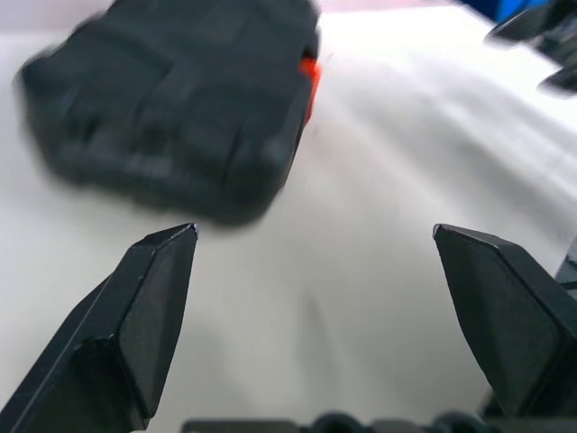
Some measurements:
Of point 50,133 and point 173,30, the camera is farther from point 173,30.
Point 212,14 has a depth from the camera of 23 cm.
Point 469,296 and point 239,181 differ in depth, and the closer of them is point 469,296.
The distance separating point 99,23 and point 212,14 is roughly 7 cm.
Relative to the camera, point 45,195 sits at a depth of 18 cm.
